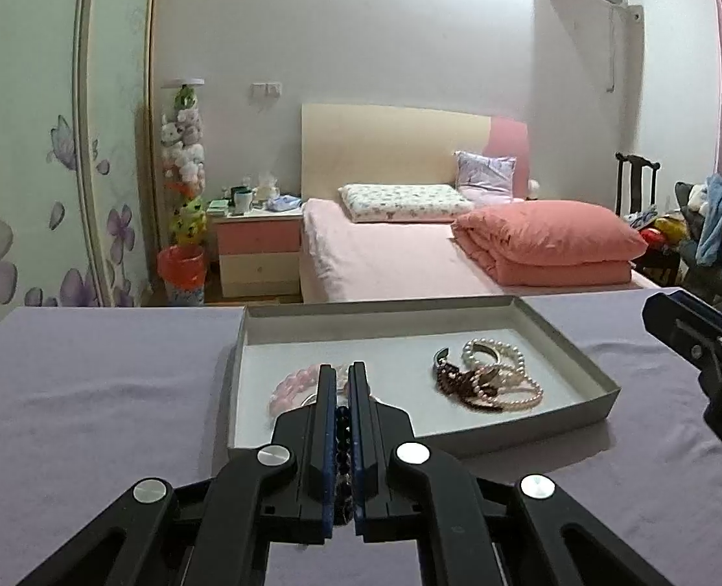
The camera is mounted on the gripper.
Looking through the camera, the spot at (245, 248) is about 198 centimeters away.
The camera depth at the spot at (489, 107) is 226 centimeters.
distance from the spot at (192, 102) to the spot at (317, 173) is roughly 80 centimeters
